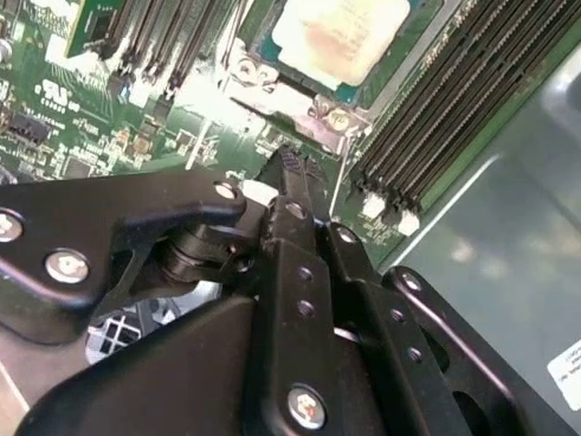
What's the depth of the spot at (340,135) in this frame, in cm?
The spot at (340,135) sits about 21.4 centimeters away.
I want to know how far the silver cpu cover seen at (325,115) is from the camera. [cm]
20.5 centimeters, roughly.
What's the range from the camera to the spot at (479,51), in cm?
Roughly 19.2 centimeters.
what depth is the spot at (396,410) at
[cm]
Somewhere near 7.7 centimeters.
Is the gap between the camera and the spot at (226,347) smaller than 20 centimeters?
yes
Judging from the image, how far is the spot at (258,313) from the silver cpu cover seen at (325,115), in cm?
Estimated: 13.9 centimeters.
